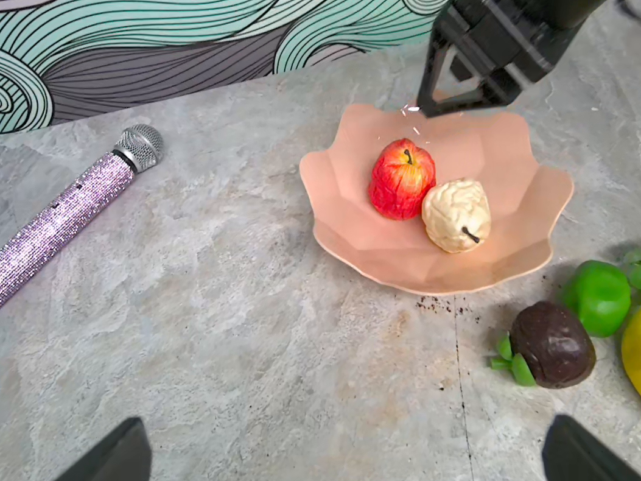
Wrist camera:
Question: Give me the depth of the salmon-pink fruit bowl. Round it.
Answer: About 0.46 m.

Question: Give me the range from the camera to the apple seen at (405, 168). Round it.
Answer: The camera is 0.39 m from the apple seen at (405, 168).

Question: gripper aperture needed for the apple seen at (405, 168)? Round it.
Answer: Approximately 0.06 m.

